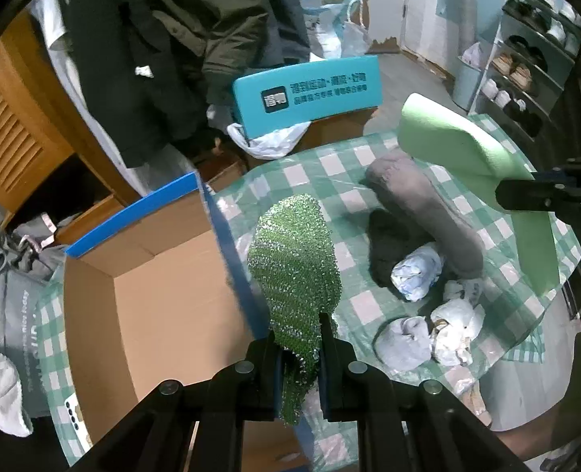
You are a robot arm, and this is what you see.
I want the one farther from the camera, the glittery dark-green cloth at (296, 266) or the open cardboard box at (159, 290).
The open cardboard box
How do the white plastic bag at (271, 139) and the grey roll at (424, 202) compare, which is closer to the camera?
The grey roll
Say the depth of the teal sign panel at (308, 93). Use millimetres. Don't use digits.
Four hundred fifty-nine millimetres
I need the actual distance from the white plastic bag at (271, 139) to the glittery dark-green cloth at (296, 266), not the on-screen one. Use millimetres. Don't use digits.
Four hundred forty-five millimetres
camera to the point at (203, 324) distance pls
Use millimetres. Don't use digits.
Two hundred eighty-two millimetres
